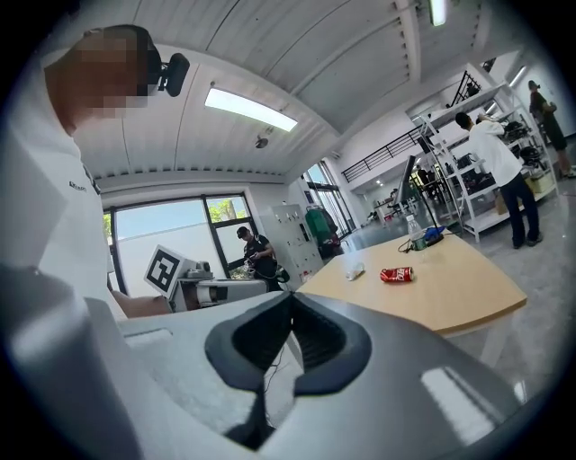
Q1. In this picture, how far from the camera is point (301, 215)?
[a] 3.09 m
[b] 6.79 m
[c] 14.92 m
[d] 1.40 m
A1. a

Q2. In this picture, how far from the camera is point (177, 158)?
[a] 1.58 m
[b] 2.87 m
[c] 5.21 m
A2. a

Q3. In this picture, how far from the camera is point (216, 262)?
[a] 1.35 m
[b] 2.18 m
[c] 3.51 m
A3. b

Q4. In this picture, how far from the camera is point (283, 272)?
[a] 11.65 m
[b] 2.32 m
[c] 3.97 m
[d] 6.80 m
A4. b

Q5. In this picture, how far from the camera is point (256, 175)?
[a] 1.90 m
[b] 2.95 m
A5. b

